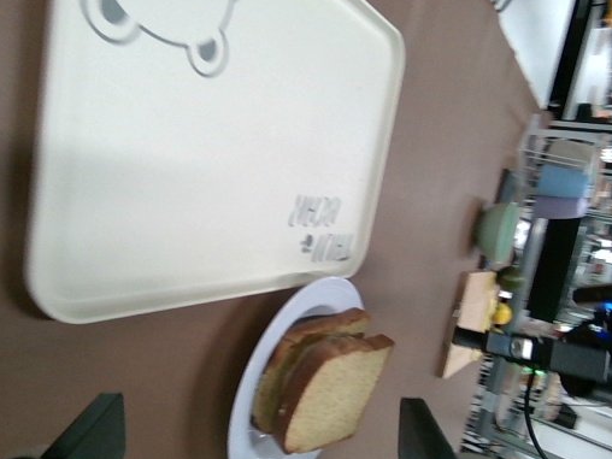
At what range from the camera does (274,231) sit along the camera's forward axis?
0.404m

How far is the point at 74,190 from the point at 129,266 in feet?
0.200

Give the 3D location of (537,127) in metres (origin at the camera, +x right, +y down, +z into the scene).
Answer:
(0.585, -0.258, 1.201)

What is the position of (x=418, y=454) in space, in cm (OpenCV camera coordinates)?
(3.0, 6.1, 12.4)

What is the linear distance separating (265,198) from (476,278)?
0.772m

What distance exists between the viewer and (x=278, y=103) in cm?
37.2

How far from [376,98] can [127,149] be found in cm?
30.7

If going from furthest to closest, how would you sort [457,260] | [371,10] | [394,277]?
[457,260]
[394,277]
[371,10]

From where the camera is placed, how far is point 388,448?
0.817 m

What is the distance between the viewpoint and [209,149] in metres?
0.321

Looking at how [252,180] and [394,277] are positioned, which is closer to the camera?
[252,180]

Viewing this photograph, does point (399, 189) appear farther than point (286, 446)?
Yes

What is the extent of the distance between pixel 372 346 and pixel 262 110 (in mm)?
242

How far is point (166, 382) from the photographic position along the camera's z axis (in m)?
0.335

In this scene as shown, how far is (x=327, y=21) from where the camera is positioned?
1.317ft

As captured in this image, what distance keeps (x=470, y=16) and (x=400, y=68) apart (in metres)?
0.251

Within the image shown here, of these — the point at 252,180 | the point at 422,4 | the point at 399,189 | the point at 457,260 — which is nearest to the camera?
the point at 252,180

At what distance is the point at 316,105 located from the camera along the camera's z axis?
41.5 centimetres

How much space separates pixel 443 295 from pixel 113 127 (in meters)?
0.753

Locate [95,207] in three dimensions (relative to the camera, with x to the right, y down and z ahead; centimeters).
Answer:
(-11.8, -1.2, 25.9)

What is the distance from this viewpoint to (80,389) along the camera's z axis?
27.6 centimetres

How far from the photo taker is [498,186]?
1.054m

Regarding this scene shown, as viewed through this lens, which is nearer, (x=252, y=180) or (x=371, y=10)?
(x=252, y=180)
